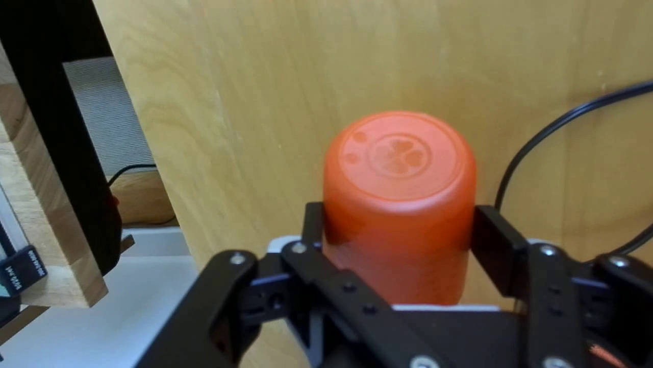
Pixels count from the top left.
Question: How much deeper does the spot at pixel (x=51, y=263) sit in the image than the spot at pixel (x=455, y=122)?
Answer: ~181 millimeters

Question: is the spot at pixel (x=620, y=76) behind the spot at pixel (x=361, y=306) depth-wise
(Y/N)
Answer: Y

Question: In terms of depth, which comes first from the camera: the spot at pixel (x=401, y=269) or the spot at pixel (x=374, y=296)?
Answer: the spot at pixel (x=374, y=296)

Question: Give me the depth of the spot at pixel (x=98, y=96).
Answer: ~1137 millimeters

